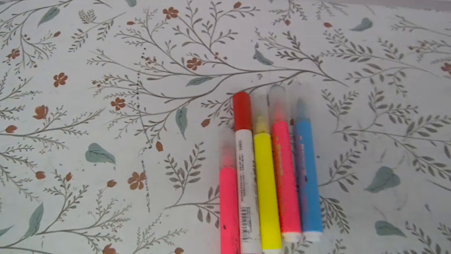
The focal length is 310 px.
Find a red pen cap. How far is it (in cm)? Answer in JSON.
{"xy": [241, 111], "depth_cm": 29.0}
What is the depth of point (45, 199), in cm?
28.0
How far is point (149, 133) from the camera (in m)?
0.301
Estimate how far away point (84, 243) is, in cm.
26.1
